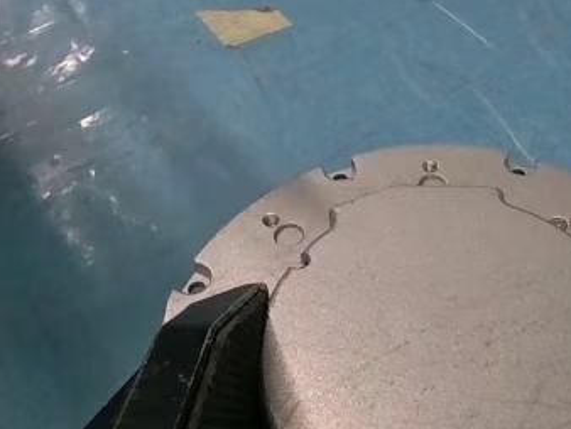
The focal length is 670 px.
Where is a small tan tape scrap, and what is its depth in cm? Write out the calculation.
Pixel: (244, 27)
Opposite edges: (209, 28), (291, 25)
Span in the image = √((291 − 209)² + (28 − 25)²) = 82 px
Actual span ≈ 2.9 cm
Depth = focal length × actual span / span in the image = 670 × 2.9 / 82 = 23.7 cm
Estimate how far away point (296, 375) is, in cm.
9.0
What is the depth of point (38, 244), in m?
0.178
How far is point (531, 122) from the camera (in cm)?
19.5
